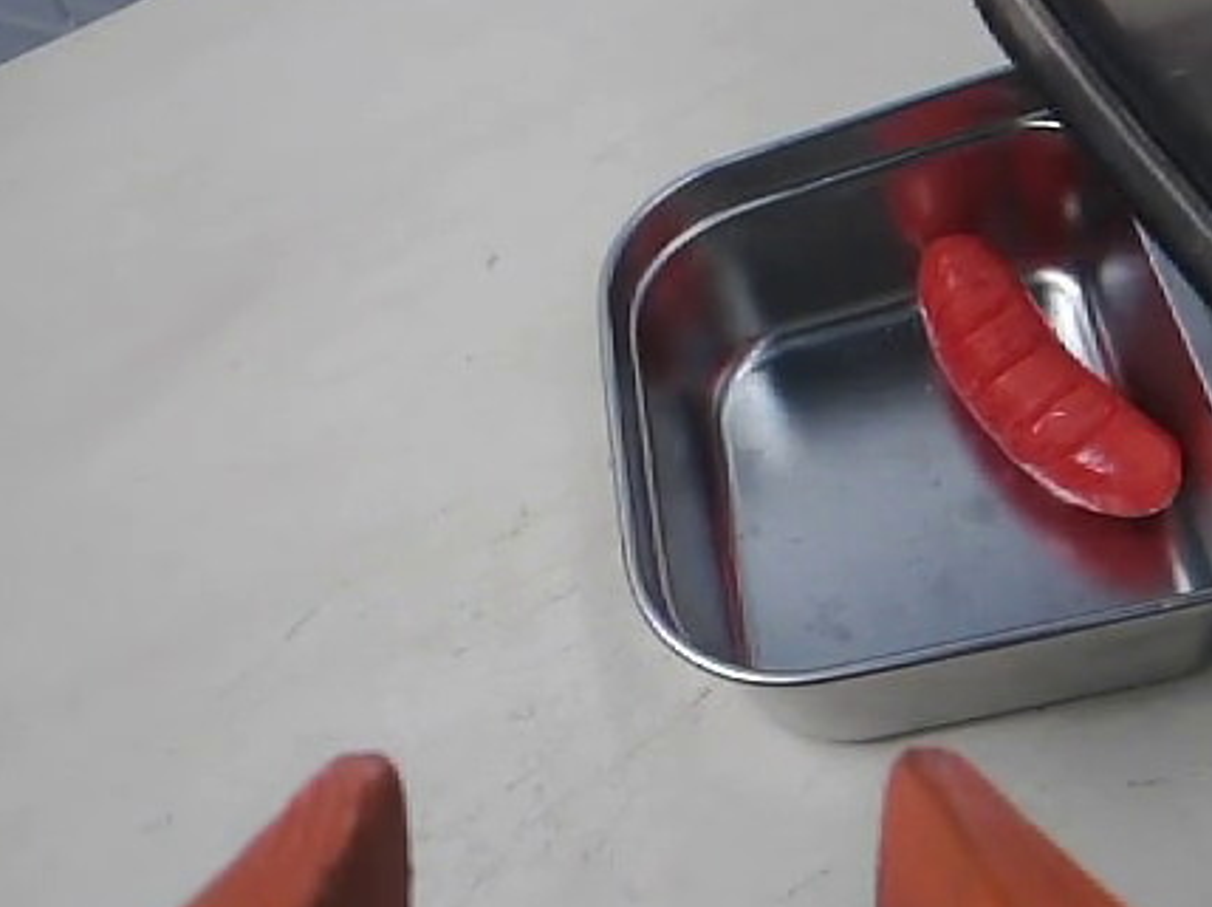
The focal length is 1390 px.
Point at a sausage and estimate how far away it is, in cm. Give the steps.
Location: (1046, 380)
Opposite edges: (918, 262), (1152, 515)
Apparent size = sqrt((1152 - 918)**2 + (515 - 262)**2) = 345 px
Physical size ~ 9.1 cm
Distance = focal length * physical size / apparent size = 1390 * 9.1 / 345 = 36.7 cm
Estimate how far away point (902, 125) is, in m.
0.348
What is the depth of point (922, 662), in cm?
27.6
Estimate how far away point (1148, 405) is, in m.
0.334
